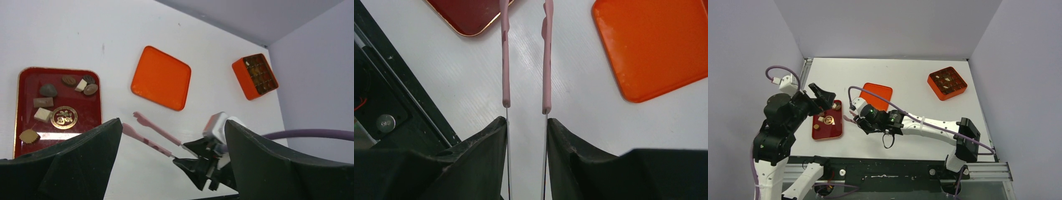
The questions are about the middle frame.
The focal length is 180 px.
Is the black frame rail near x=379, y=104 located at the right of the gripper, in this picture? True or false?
false
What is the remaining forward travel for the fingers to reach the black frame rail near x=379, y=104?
95 mm
